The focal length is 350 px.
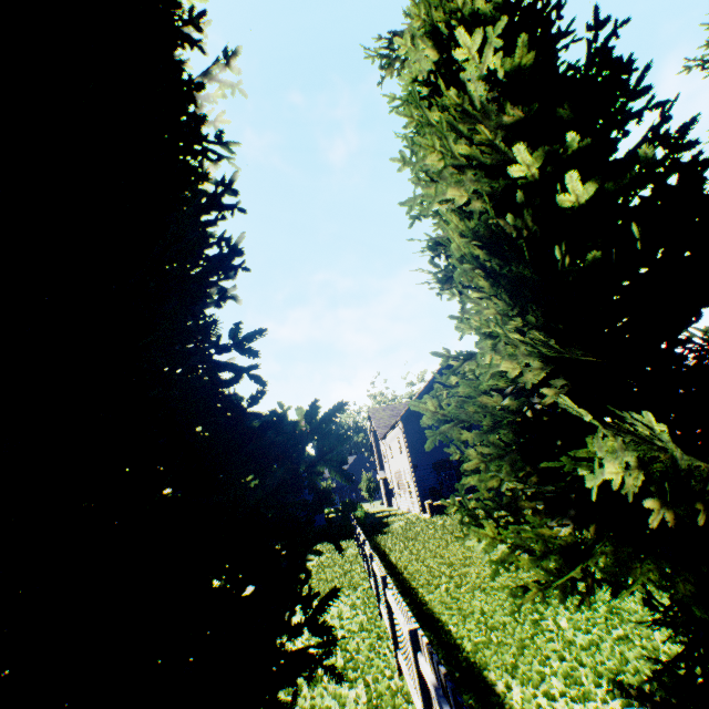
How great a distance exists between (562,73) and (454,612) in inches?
385

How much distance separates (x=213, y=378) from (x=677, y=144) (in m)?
5.54

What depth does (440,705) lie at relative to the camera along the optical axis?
8.64 feet

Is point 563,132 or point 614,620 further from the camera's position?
point 614,620

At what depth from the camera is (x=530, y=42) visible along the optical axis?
5559 millimetres

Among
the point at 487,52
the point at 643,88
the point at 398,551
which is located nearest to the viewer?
the point at 643,88

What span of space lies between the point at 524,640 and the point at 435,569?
5.22 m

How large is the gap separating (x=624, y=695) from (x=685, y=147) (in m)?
6.19

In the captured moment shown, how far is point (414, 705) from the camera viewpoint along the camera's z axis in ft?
14.6

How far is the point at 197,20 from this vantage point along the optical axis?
203 inches

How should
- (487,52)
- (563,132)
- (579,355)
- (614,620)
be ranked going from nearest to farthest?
1. (579,355)
2. (563,132)
3. (487,52)
4. (614,620)

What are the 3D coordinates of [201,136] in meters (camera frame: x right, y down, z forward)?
(-1.76, -2.49, 4.06)

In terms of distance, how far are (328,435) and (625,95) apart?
5395 mm

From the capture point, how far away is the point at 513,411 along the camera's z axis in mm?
4605

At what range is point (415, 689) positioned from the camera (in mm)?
4203

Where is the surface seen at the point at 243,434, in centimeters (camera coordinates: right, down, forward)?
(-83, 60, 266)

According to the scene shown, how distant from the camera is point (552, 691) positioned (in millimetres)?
4324

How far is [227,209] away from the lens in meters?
4.57

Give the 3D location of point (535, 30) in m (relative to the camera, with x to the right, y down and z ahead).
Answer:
(2.76, -4.94, 5.40)

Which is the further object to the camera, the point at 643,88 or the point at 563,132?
the point at 563,132

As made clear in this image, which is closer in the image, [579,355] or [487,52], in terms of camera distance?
[579,355]

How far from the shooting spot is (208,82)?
5.48m

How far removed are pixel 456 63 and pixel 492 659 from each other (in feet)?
31.4
